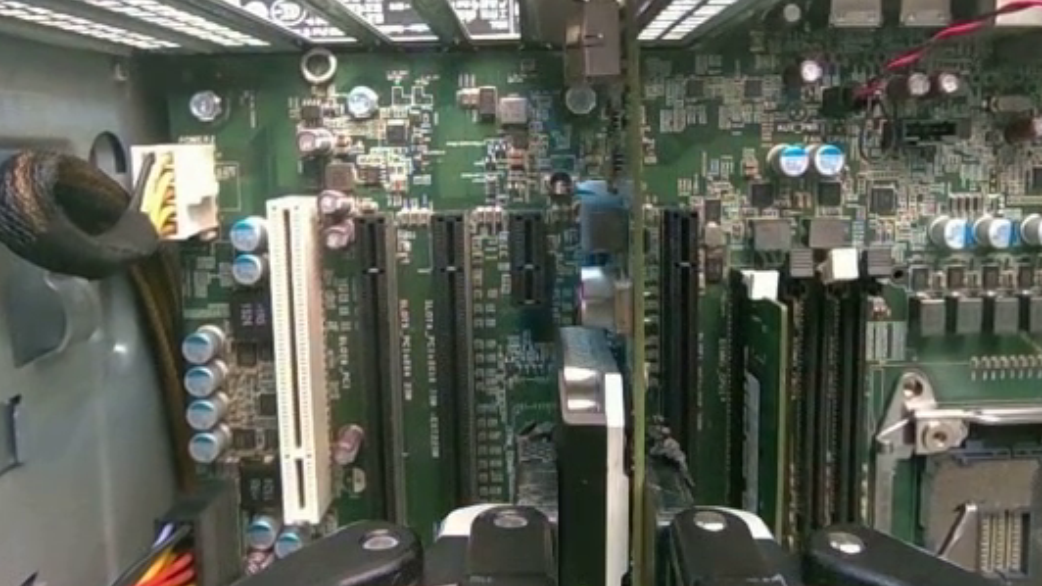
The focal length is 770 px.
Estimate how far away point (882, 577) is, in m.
0.092
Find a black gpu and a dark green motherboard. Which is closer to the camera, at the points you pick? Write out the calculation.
Black gpu: at (592, 516), depth: about 13.2 cm
Dark green motherboard: at (520, 163), depth: about 20.9 cm
Compare the depths: 13.2 < 20.9
Answer: black gpu
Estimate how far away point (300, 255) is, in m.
0.199
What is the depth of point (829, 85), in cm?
20.7
